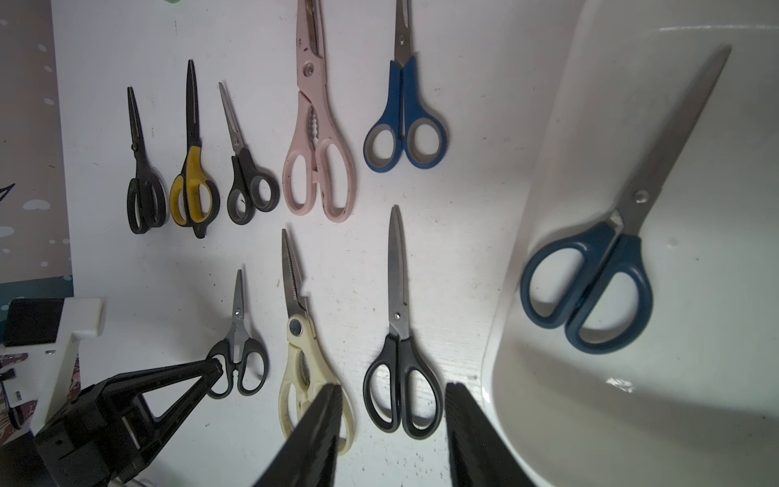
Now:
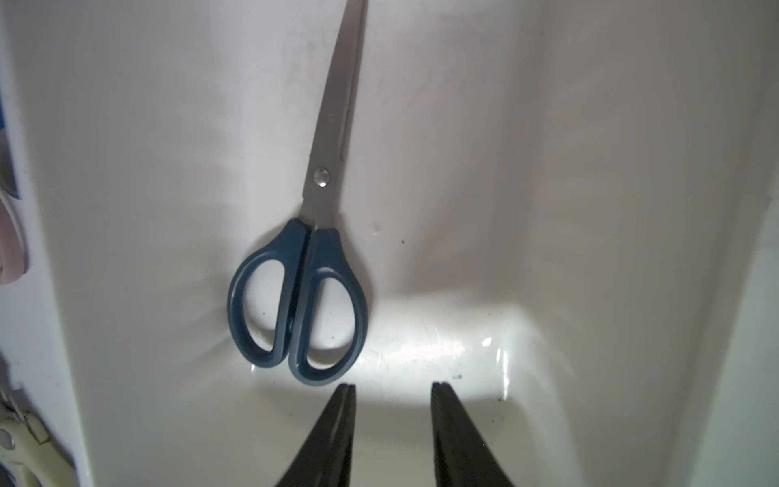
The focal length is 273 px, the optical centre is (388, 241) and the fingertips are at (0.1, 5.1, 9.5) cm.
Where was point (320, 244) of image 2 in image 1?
[625, 246]
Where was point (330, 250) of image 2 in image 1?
[631, 252]
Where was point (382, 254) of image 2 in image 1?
[672, 265]
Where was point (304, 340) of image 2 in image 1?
[583, 317]
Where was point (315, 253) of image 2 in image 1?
[620, 252]
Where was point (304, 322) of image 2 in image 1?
[593, 301]
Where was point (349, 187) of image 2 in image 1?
[656, 207]
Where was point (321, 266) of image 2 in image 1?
[621, 262]
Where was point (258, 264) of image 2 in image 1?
[555, 250]
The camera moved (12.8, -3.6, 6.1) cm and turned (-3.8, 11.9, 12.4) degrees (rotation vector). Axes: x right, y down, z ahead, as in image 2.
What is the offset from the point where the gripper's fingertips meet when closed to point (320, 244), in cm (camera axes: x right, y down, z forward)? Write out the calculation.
Same point in image 1: (625, 246)
Lens distortion: small
With the camera's turn undone = (625, 246) rotated by (3.8, -11.9, -12.4) degrees = (536, 190)
Parallax in x = 536 − 320 = 216 px
Pixels from centre = 536 − 388 = 148 px
Depth = (focal length × move right − pixels from centre × move ahead) / parallax = (273 × 12.8 − 148 × 6.1) / 216 = (3494.4 − 902.8) / 216 = 2591.6 / 216 = 12.0 cm
Right of the camera = (x − centre x) × depth / focal length = (320 − 388) × 12.0 / 273 = -3.0 cm
Down from the camera = (y − centre y) × depth / focal length = (244 − 241) × 12.0 / 273 = 0.1 cm
From the fingertips = (right, down, depth) − fingertips = (-3.0, 0.1, 12.0) − (0.1, 5.1, 9.5) = (-3.1, -5.0, 2.5) cm
Would closing now pinch that exact spot? no
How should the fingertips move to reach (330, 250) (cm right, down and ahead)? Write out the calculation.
Same point in image 1: (631, 252)
Lens distortion: small
With the camera's turn undone = (631, 252) rotated by (3.8, -11.9, -12.4) degrees = (541, 194)
Parallax in x = 541 − 330 = 211 px
Pixels from centre = 541 − 388 = 153 px
Depth = (focal length × move right − pixels from centre × move ahead) / parallax = (273 × 12.8 − 153 × 6.1) / 211 = (3494.4 − 933.3) / 211 = 2561.1 / 211 = 12.1 cm
Right of the camera = (x − centre x) × depth / focal length = (330 − 388) × 12.1 / 273 = -2.6 cm
Down from the camera = (y − centre y) × depth / focal length = (250 − 241) × 12.1 / 273 = 0.4 cm
From the fingertips = (right, down, depth) − fingertips = (-2.6, 0.4, 12.1) − (0.1, 5.1, 9.5) = (-2.7, -4.7, 2.6) cm
Would closing now pinch that exact spot? no
